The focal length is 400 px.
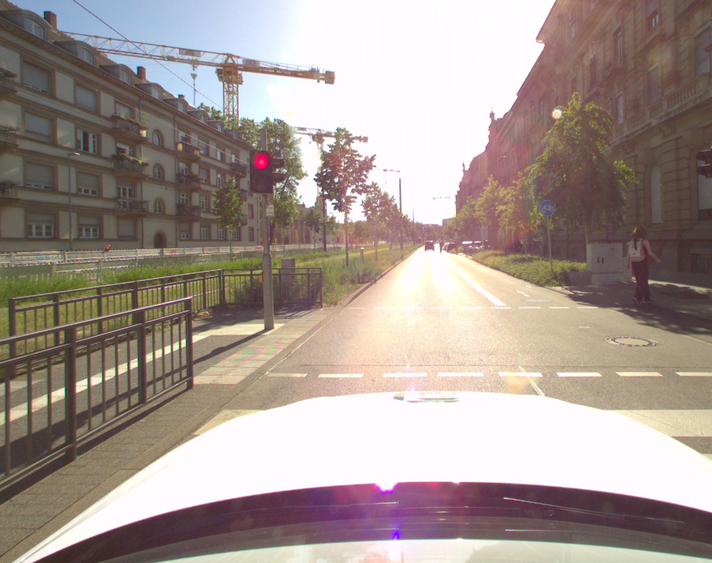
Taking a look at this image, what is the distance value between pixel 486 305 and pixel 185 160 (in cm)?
4202

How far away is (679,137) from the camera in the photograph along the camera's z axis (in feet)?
45.7

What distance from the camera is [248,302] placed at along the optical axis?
34.1 ft

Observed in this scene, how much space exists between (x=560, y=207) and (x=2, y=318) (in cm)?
1762

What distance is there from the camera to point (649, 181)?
54.8 feet

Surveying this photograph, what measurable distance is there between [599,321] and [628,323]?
51cm

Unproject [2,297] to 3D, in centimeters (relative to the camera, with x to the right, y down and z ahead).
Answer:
(-989, 35, 1332)

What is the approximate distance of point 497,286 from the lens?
1378 cm

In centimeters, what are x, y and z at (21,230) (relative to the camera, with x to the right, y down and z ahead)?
(-2017, -329, 2813)

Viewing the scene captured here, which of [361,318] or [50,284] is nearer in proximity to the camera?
[361,318]

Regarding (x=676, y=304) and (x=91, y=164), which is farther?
(x=91, y=164)

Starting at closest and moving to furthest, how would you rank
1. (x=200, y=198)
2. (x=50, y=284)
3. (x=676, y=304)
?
(x=676, y=304) < (x=50, y=284) < (x=200, y=198)

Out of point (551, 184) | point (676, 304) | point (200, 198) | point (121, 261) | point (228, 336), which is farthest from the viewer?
point (200, 198)

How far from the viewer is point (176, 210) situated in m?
42.4

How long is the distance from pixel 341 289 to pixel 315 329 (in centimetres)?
478

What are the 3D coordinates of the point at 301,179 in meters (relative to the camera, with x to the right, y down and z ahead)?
(-8.59, -16.95, 67.56)

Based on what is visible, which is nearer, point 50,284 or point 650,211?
point 50,284

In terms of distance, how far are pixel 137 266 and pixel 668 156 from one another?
24.8 m

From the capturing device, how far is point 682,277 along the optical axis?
1256cm

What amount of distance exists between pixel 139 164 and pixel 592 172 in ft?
119

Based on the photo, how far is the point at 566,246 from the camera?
90.0 feet

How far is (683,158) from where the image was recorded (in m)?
14.0

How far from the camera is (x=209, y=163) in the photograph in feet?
157
